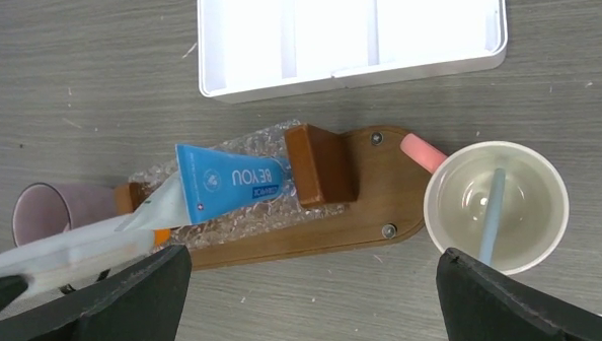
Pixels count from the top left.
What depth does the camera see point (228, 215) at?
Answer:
The depth is 34.6 cm.
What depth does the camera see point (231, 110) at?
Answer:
The depth is 46.1 cm.
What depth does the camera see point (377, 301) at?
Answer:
The depth is 38.8 cm.
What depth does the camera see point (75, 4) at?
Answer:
The depth is 56.3 cm.
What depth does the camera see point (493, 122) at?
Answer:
The depth is 35.6 cm.
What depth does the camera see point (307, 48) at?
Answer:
The depth is 42.4 cm.
